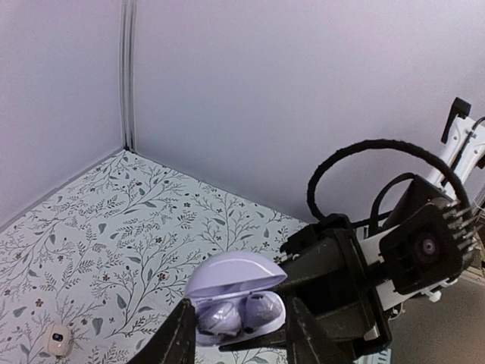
Which way, and how far, should the hand shift sideways to be centered on the purple charging case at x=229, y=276?
=> 0.5cm left
How much further along its pointing direction must the tool tip go to reach the level of the purple charging case?
=> 1.1cm
Tell me whether the purple charging case is above or below the gripper axis in the wrist view, and how far.
=> 0.8cm up
